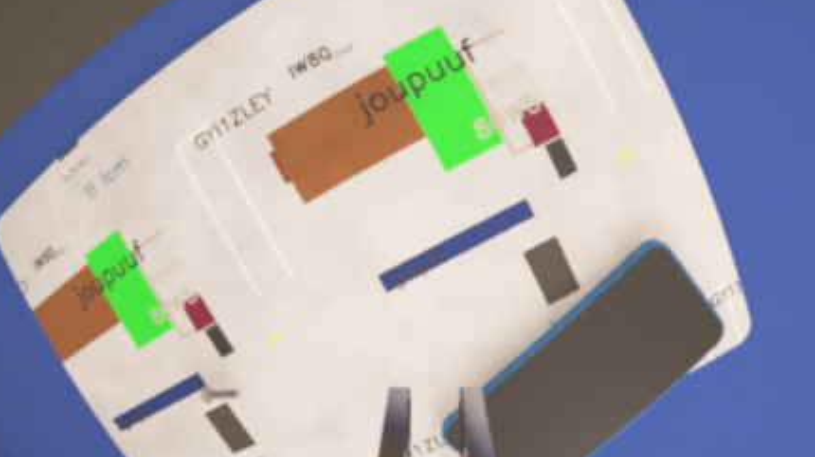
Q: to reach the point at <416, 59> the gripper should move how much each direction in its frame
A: 0.8cm left, 8.6cm up, 12.2cm forward
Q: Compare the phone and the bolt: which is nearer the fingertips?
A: the phone
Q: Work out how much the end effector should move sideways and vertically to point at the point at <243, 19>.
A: 9.0cm left, 10.9cm up
